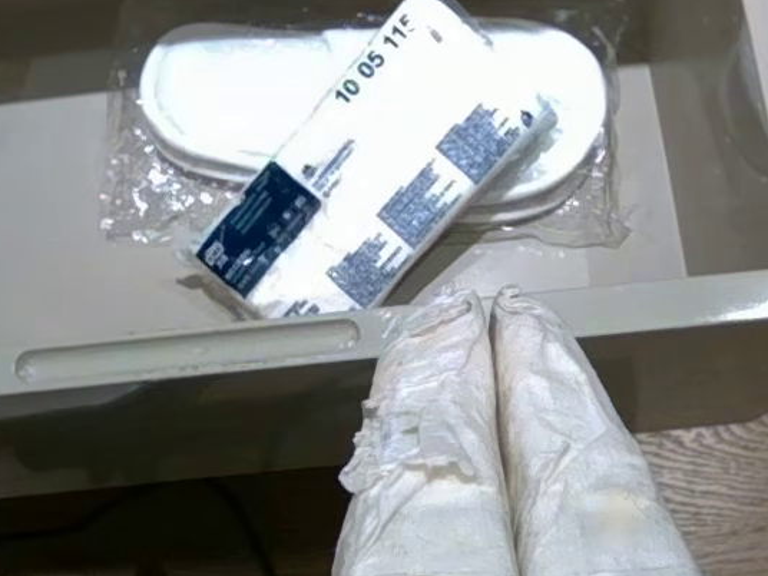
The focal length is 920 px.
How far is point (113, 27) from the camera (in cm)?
55.9
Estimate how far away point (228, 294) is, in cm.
50.2
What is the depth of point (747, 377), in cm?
37.6
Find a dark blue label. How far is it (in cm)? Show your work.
Position in the image: (252, 235)
Edges: (220, 275), (297, 181)
Size in pixels = sqrt((297 - 220)**2 + (275 - 181)**2) = 122 px
True size ~ 6.4 cm
Distance from the camera = focal length * true size / size in pixels = 920 * 6.4 / 122 = 48.3 cm
